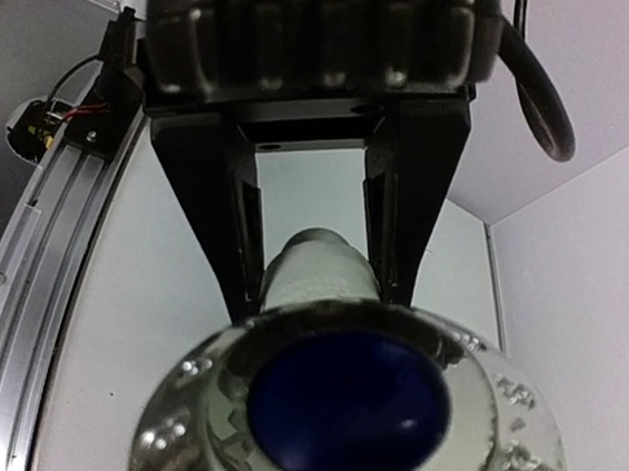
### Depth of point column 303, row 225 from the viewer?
25.0 inches.

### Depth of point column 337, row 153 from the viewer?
29.6 inches.

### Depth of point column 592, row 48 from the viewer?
23.2 inches.

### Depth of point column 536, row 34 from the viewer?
23.2 inches.

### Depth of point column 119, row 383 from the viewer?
15.7 inches.

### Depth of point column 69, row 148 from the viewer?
18.3 inches.

